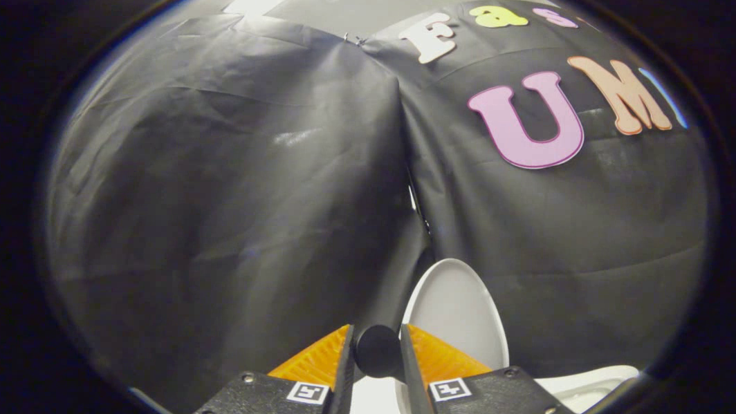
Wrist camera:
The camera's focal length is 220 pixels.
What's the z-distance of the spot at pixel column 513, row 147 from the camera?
That's 39 cm.
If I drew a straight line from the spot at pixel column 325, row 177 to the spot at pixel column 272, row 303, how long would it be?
approx 28 cm
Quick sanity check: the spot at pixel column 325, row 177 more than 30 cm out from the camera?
Yes.
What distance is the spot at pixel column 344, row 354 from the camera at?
Maybe 10 cm.
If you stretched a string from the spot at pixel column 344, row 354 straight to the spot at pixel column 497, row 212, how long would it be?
44 cm
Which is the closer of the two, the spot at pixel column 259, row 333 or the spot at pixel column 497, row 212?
The spot at pixel column 259, row 333 is closest.
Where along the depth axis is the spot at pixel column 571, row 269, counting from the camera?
That's 29 cm.
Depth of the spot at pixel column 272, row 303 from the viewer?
It's roughly 30 cm from the lens.
